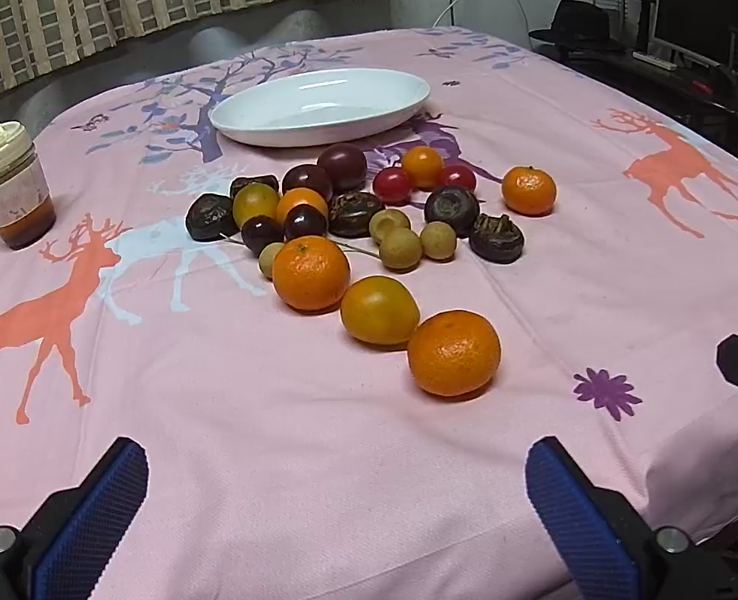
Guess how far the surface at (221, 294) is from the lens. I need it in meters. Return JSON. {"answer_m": 0.290}
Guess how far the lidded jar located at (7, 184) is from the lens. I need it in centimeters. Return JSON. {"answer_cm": 33.0}
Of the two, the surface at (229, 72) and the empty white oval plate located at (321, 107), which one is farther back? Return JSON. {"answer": "surface at (229, 72)"}
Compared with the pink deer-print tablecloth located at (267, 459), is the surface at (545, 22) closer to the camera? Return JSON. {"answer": false}
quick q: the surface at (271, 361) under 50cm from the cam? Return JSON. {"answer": true}
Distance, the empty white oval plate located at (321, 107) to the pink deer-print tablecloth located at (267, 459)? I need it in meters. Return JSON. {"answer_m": 0.475}
